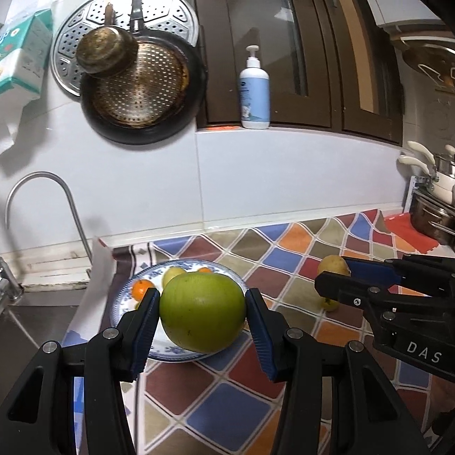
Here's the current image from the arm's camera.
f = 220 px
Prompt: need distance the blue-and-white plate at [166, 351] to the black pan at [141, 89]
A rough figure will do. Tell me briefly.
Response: I'd say 39 centimeters.

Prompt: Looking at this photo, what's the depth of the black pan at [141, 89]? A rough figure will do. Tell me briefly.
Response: About 28 centimeters from the camera.

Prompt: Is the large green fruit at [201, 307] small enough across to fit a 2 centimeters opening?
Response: no

